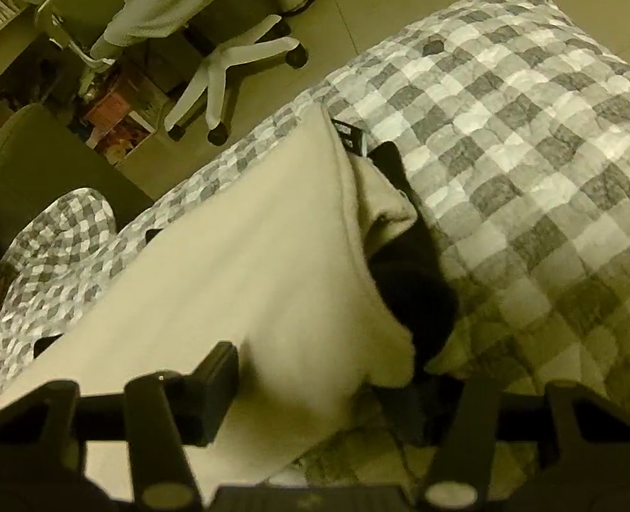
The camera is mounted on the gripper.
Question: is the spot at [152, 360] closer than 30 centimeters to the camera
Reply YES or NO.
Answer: YES

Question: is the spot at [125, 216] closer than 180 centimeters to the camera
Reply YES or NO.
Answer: YES

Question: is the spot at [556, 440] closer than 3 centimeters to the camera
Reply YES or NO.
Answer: NO

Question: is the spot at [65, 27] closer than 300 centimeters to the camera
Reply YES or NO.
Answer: YES

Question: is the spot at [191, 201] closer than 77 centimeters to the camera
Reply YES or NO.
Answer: YES

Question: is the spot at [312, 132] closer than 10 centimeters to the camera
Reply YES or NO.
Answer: NO

